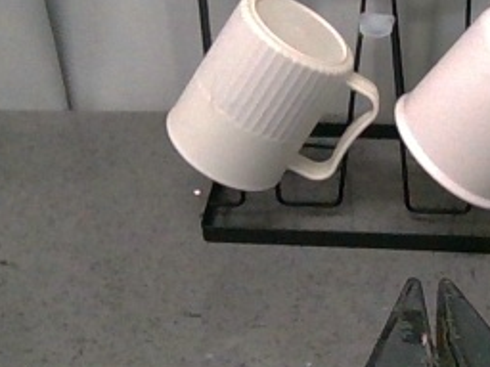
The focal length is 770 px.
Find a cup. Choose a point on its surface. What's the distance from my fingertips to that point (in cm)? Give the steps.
Where the fingertips would meet: at (407, 298), depth ≈ 10.0 cm
Cup: at (276, 69), depth ≈ 41.8 cm
Ahead = object depth − fingertip depth = 41.8 − 10.0 = 31.8 cm
Right of the fingertips ≈ -4.7 cm
Down from the fingertips ≈ -5.4 cm
Distance = √(ahead² + right² + down²) = √(31.8² + (-4.7)² + (-5.4)²) = 32.6 cm
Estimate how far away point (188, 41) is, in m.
0.56
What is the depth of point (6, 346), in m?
0.43
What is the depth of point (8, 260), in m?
0.49
